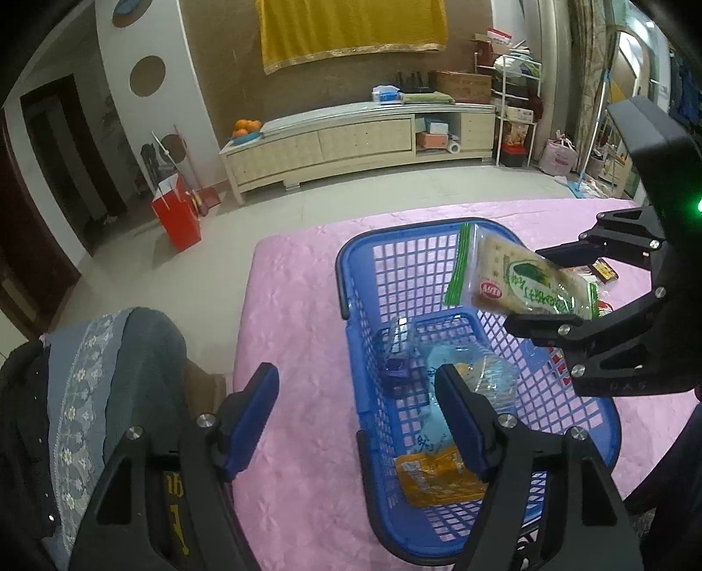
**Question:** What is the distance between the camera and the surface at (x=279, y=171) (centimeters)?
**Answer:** about 140.0 cm

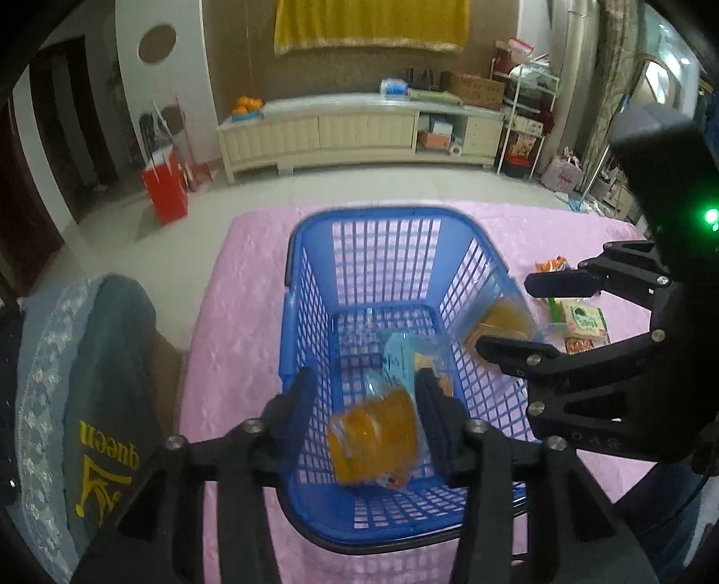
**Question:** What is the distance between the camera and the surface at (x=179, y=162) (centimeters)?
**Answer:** about 130.6 cm

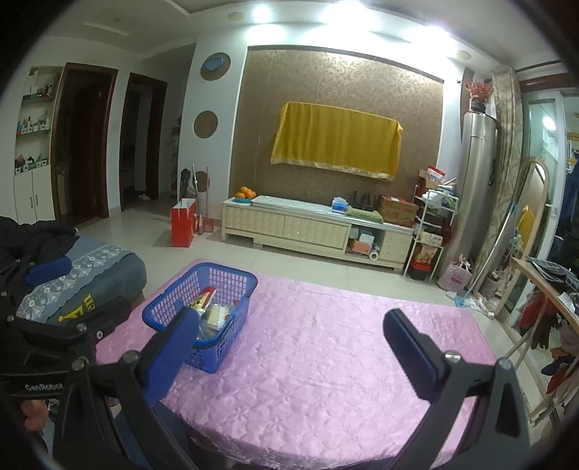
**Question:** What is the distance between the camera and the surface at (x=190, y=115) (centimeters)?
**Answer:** about 190.9 cm

